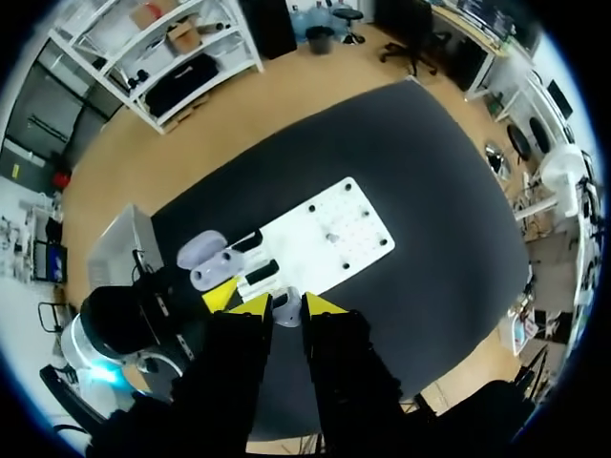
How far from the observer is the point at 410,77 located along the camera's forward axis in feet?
1.355

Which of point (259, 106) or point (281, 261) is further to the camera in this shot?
point (259, 106)

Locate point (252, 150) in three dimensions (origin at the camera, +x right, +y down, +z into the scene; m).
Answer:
(-0.093, -0.163, 0.431)

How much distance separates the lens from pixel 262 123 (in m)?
1.357

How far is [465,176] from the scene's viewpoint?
33.5cm

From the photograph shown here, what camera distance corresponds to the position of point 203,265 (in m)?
0.157

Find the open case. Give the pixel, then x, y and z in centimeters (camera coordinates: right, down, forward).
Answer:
(211,263), at (-6.9, 3.5, 15.8)

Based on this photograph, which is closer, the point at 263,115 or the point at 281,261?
the point at 281,261

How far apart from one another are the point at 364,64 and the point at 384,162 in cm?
168.7

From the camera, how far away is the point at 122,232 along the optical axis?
41.0 centimetres

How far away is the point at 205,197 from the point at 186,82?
165.2cm

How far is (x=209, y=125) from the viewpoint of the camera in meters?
1.446

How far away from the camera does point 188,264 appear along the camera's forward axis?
153 mm

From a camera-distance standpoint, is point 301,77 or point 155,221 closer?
point 155,221

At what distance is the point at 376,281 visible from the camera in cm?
33.3

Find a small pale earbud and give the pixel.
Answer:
(284, 311)

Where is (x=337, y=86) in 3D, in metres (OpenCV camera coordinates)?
(0.347, -1.086, 1.323)

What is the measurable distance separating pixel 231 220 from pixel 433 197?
0.423m

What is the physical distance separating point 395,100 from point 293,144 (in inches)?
11.77
